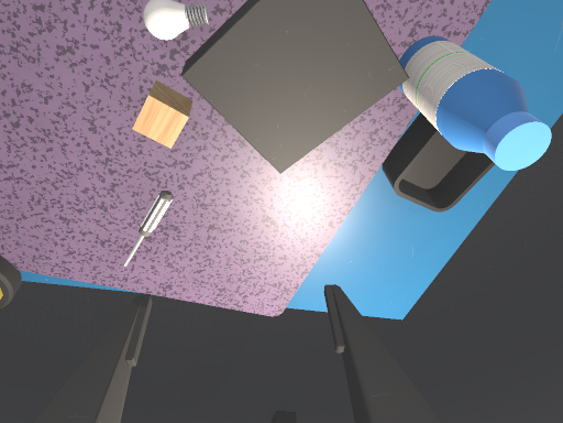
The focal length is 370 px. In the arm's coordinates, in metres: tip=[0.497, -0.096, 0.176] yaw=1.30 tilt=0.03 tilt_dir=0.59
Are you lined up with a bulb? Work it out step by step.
Bulb: at (173, 18)
Going straight down, the gripper lands at: (238, 99)
Offset right in the picture ≈ -0.038 m
Offset up in the picture ≈ 0.053 m
Picture right, in the arm's axes = (cos(yaw), sin(yaw)) = (cos(1.30), sin(1.30)) = (0.267, 0.964)
Picture up, in the arm's axes = (-sin(yaw), cos(yaw)) = (-0.964, 0.267)
Move = offset right × picture right + offset up × picture up = -0.038 × (0.267, 0.964) + 0.053 × (-0.964, 0.267) = (-0.061, -0.022) m
Target = tip + move = (0.497, -0.096) + (-0.061, -0.022) = (0.436, -0.118) m
Length of the move = √((-0.061)² + (-0.022)²) = 0.065 m
Lined up (within 0.02 m)? 0.065 ≥ 0.02, so no
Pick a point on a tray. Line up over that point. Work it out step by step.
Tray: at (433, 169)
Going straight down, the gripper lands at: (238, 99)
Offset right in the picture ≈ 0.188 m
Offset up in the picture ≈ -0.093 m
Picture right, in the arm's axes = (cos(yaw), sin(yaw)) = (cos(1.30), sin(1.30)) = (0.267, 0.964)
Picture up, in the arm's axes = (-sin(yaw), cos(yaw)) = (-0.964, 0.267)
Move = offset right × picture right + offset up × picture up = 0.188 × (0.267, 0.964) + (-0.093) × (-0.964, 0.267) = (0.140, 0.156) m
Target = tip + move = (0.497, -0.096) + (0.140, 0.156) = (0.637, 0.060) m
Length of the move = √(0.140² + 0.156²) = 0.210 m
Lined up to begin with (within 0.02 m)? 0.210 ≥ 0.02, so no
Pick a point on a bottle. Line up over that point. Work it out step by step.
Bottle: at (473, 104)
Going straight down, the gripper lands at: (238, 99)
Offset right in the picture ≈ 0.139 m
Offset up in the picture ≈ 0.019 m
Picture right, in the arm's axes = (cos(yaw), sin(yaw)) = (cos(1.30), sin(1.30)) = (0.267, 0.964)
Picture up, in the arm's axes = (-sin(yaw), cos(yaw)) = (-0.964, 0.267)
Move = offset right × picture right + offset up × picture up = 0.139 × (0.267, 0.964) + 0.019 × (-0.964, 0.267) = (0.019, 0.139) m
Target = tip + move = (0.497, -0.096) + (0.019, 0.139) = (0.516, 0.043) m
Length of the move = √(0.019² + 0.139²) = 0.140 m
Lined up to begin with (within 0.02 m)? 0.140 ≥ 0.02, so no
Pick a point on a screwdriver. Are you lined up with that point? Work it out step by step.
Screwdriver: at (152, 219)
Going straight down, the gripper lands at: (238, 99)
Offset right in the picture ≈ -0.093 m
Offset up in the picture ≈ -0.125 m
Picture right, in the arm's axes = (cos(yaw), sin(yaw)) = (cos(1.30), sin(1.30)) = (0.267, 0.964)
Picture up, in the arm's axes = (-sin(yaw), cos(yaw)) = (-0.964, 0.267)
Move = offset right × picture right + offset up × picture up = -0.093 × (0.267, 0.964) + (-0.125) × (-0.964, 0.267) = (0.096, -0.123) m
Target = tip + move = (0.497, -0.096) + (0.096, -0.123) = (0.593, -0.219) m
Length of the move = √(0.096² + (-0.123)²) = 0.156 m
Lined up (within 0.02 m)? 0.156 ≥ 0.02, so no
